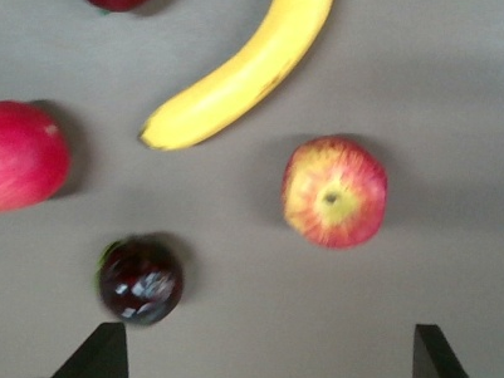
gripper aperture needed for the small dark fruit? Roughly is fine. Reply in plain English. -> Roughly 6 centimeters.
